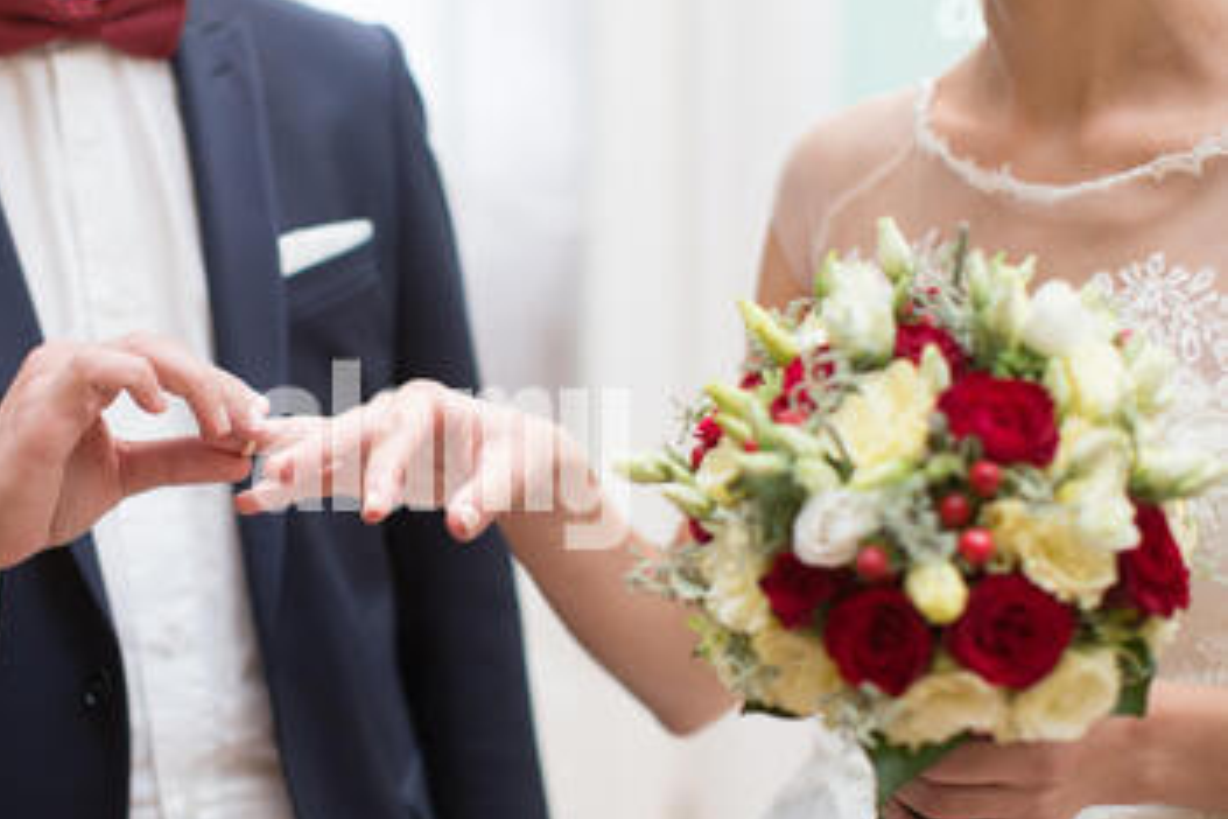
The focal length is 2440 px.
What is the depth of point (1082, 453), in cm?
98.3
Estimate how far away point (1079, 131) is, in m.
1.248
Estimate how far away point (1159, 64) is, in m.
1.224
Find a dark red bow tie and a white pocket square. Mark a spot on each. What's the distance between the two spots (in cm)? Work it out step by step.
Dark red bow tie: at (78, 15), depth ≈ 126.7 cm
White pocket square: at (320, 243), depth ≈ 131.1 cm
Difference in the image plane ≈ 16.8 cm
Depth difference = 131.1 - 126.7 = 4.4 cm
Straight-line distance = sqrt(difference in the image plane^2 + depth difference^2) = sqrt(16.8^2 + 4.4^2) = 17.4 cm
